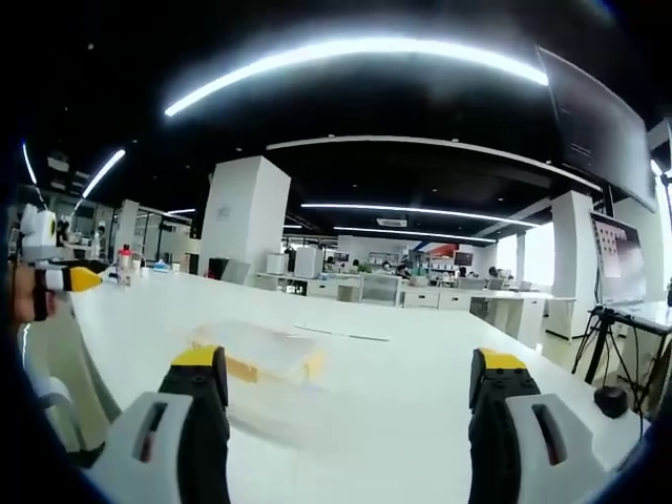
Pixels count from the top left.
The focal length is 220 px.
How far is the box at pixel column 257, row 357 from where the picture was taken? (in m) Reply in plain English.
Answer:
The box at pixel column 257, row 357 appears at a camera distance of 0.242 m.
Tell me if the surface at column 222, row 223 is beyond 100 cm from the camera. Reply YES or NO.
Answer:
YES
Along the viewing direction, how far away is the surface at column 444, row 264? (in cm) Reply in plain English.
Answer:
From the viewpoint of this photo, the surface at column 444, row 264 is 545.7 cm away.
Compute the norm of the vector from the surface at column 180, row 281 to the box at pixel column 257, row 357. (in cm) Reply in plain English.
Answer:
The direct distance between the surface at column 180, row 281 and the box at pixel column 257, row 357 works out to 131.6 cm.
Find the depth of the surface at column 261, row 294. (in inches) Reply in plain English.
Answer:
The surface at column 261, row 294 appears at a camera distance of 47.3 in.
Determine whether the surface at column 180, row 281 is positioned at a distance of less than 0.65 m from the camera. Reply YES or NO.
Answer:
NO
